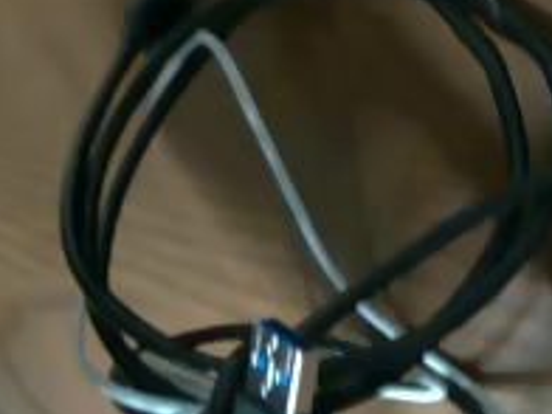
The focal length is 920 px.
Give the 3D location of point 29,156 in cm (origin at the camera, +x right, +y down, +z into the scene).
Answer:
(-9.1, -1.9, 36.0)

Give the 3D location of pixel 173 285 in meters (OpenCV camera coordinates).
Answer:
(-0.032, 0.026, 0.304)

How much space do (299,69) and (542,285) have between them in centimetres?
8.9

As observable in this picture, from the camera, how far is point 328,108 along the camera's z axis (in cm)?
24.0

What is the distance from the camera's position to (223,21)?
0.835 ft

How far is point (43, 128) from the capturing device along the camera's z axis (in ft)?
1.14

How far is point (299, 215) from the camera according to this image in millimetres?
254

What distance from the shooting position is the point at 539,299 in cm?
20.0

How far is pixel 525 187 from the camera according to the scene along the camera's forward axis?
19.5cm

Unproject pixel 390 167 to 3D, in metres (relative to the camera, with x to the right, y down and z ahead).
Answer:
(0.029, -0.010, 0.227)

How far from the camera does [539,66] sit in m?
0.19

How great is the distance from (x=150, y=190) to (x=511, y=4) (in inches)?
5.80

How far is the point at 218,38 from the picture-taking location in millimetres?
258

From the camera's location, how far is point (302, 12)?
0.24 metres
